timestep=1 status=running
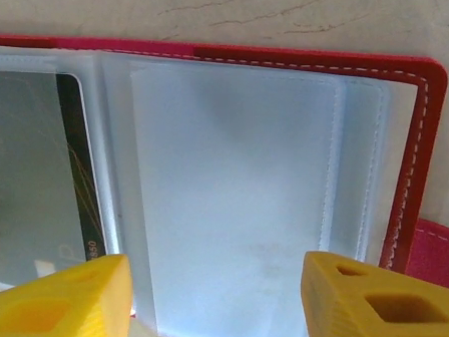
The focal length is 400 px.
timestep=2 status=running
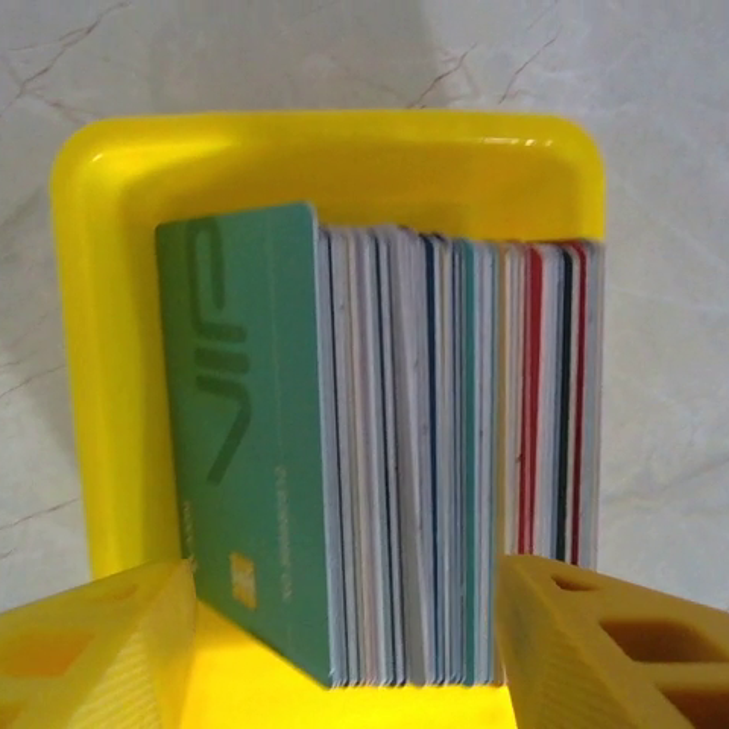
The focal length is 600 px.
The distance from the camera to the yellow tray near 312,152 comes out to 0.102 m.
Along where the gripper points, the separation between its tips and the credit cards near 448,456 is 0.017 m.
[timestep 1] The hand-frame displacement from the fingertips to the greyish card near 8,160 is 0.067 m left, 0.006 m up and 0.041 m forward.
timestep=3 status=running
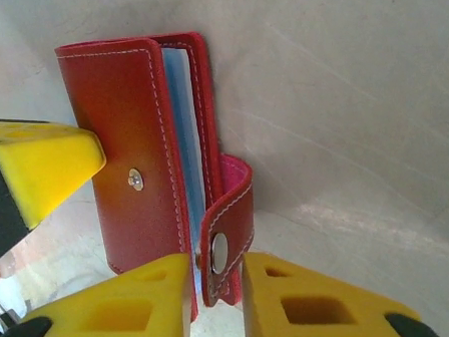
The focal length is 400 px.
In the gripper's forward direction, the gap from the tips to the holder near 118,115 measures 0.062 m.
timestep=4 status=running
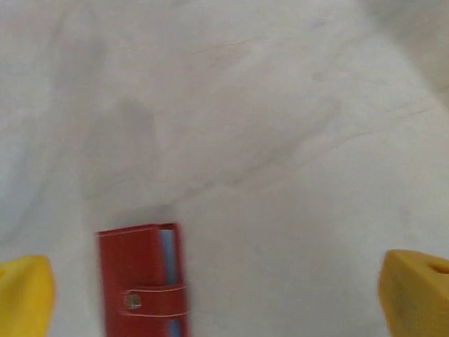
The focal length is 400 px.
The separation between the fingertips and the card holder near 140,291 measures 0.202 m.
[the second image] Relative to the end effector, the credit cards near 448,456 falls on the right.
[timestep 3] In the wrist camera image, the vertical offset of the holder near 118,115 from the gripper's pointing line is 0.013 m up.
